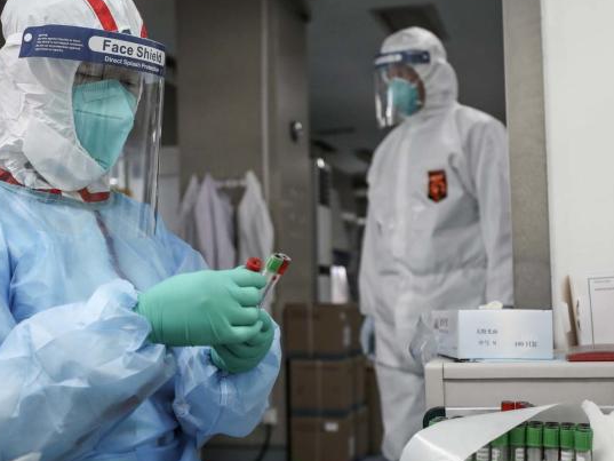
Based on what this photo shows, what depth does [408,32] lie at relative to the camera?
3508mm

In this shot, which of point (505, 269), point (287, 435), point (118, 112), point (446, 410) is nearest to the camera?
point (446, 410)

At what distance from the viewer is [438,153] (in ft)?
10.6

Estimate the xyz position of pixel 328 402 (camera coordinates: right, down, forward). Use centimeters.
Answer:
(13, 100, 484)

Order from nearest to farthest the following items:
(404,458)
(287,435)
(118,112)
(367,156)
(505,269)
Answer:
(404,458) → (118,112) → (505,269) → (287,435) → (367,156)

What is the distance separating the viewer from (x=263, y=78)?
5.19 m

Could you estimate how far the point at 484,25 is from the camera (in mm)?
6757

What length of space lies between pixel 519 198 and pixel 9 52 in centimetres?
107

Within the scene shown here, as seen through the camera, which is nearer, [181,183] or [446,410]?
[446,410]

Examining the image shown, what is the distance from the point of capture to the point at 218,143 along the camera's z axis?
17.1ft

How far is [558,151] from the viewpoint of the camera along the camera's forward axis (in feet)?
5.62

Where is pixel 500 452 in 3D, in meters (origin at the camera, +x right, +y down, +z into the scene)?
(0.25, 0.28, 1.07)

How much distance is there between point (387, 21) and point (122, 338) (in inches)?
225

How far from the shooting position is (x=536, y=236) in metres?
1.81

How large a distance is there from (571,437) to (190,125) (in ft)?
14.7

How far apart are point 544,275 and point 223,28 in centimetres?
387

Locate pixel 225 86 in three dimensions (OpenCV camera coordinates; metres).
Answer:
(-0.51, -0.89, 5.24)

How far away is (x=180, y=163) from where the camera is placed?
5.25 metres

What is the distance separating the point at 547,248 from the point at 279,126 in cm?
356

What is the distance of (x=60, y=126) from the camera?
1.42 meters

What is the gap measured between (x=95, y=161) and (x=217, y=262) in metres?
3.28

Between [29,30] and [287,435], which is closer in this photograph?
[29,30]
